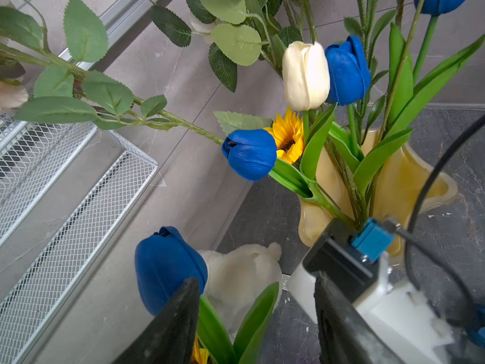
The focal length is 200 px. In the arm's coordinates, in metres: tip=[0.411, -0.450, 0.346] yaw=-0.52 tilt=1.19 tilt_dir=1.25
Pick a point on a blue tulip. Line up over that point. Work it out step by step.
Blue tulip: pixel (170, 267)
Where the gripper would land: (352, 330)
Error right in the picture ≈ -0.040 m
Error up in the picture ≈ 0.010 m
Picture right, in the arm's axes = (cos(yaw), sin(yaw)) = (cos(-0.52), sin(-0.52)) = (0.868, -0.497)
Picture up, in the arm's axes = (-sin(yaw), cos(yaw)) = (0.497, 0.868)
Move = error right · picture right + error up · picture up = -0.040 · (0.868, -0.497) + 0.010 · (0.497, 0.868) = (-0.030, 0.029) m
Goal = tip + move = (0.411, -0.450) + (-0.030, 0.029) = (0.381, -0.421) m
Length of the move = √((-0.030)² + 0.029²) = 0.042 m
Already lined up (within 0.02 m)? 0.042 ≥ 0.02, so no
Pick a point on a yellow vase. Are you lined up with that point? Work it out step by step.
Yellow vase: pixel (406, 182)
Where the gripper would land: (352, 330)
Error right in the picture ≈ 0.105 m
Error up in the picture ≈ 0.094 m
Picture right, in the arm's axes = (cos(yaw), sin(yaw)) = (cos(-0.52), sin(-0.52)) = (0.868, -0.497)
Picture up, in the arm's axes = (-sin(yaw), cos(yaw)) = (0.497, 0.868)
Move = error right · picture right + error up · picture up = 0.105 · (0.868, -0.497) + 0.094 · (0.497, 0.868) = (0.138, 0.029) m
Goal = tip + move = (0.411, -0.450) + (0.138, 0.029) = (0.549, -0.421) m
Length of the move = √(0.138² + 0.029²) = 0.141 m
Lined up (within 0.02 m)? 0.141 ≥ 0.02, so no
